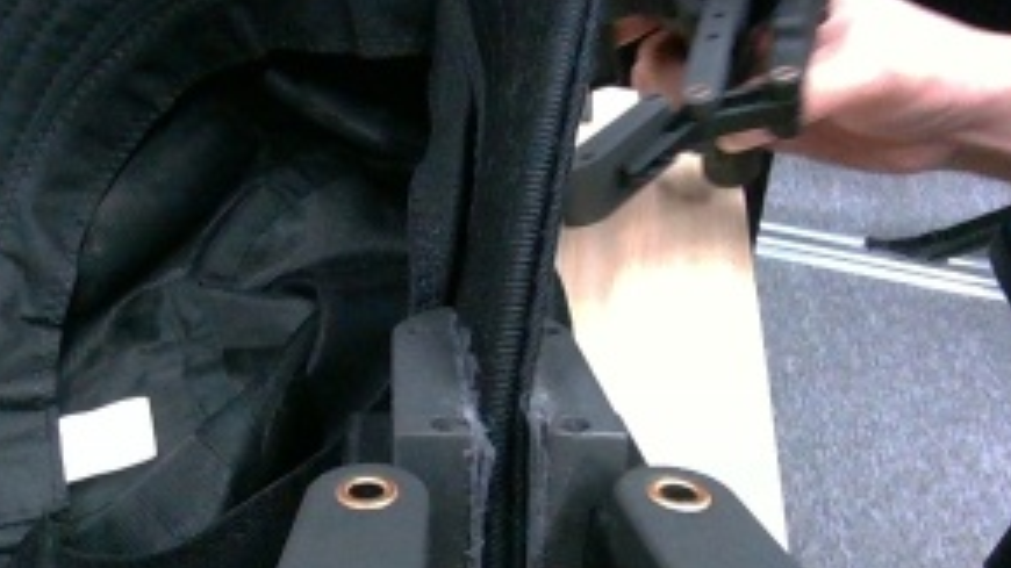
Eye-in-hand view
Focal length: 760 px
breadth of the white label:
0.029 m
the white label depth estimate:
0.243 m
